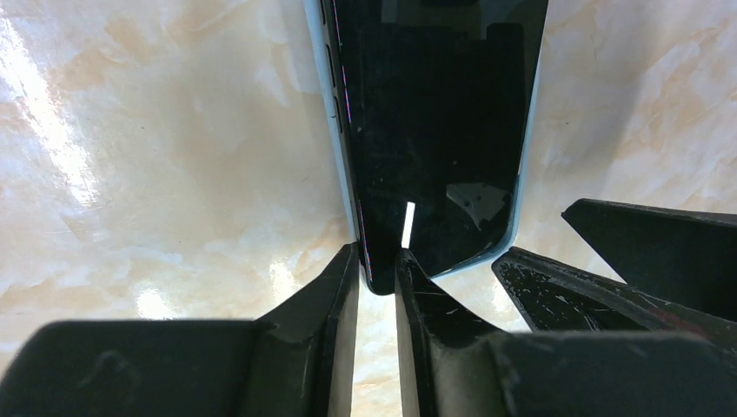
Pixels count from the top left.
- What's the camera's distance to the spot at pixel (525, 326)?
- 23.8 centimeters
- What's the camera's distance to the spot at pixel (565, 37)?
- 14.2 centimeters
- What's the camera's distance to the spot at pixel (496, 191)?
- 16.1 centimeters
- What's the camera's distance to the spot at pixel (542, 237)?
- 19.9 centimeters
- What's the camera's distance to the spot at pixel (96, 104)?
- 10.9 centimeters
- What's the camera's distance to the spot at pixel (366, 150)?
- 13.2 centimeters
